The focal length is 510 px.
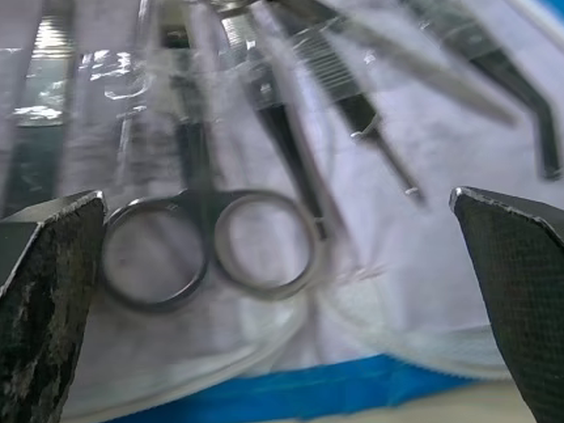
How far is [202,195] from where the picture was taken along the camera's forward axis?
114mm

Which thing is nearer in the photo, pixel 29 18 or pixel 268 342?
pixel 268 342

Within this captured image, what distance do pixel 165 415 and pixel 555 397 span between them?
0.061 m

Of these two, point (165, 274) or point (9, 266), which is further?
point (165, 274)

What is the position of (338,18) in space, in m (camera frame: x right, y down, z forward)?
(0.017, -0.060, 0.158)

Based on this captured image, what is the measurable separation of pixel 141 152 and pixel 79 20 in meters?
0.066

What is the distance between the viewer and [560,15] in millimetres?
153

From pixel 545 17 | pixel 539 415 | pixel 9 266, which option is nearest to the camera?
pixel 9 266

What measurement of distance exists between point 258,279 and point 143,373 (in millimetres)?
28

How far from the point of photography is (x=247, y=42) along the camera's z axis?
152 millimetres

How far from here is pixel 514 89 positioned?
137 millimetres

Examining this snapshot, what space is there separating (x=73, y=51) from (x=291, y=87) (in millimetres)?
66

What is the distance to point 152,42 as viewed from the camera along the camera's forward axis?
150 mm

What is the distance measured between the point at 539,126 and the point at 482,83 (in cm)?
1.8

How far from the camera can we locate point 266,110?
0.132 meters

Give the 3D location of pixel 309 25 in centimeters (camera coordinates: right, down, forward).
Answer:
(0.8, -5.7, 15.6)

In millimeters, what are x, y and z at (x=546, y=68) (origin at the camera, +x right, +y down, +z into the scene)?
(71, -38, 142)

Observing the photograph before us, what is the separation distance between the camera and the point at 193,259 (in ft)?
0.343

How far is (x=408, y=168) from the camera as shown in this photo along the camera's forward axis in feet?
0.399

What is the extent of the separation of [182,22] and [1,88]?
5.8 cm

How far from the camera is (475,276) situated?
102 mm

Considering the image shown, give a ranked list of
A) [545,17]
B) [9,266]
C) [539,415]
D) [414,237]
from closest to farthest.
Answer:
[9,266] → [539,415] → [414,237] → [545,17]
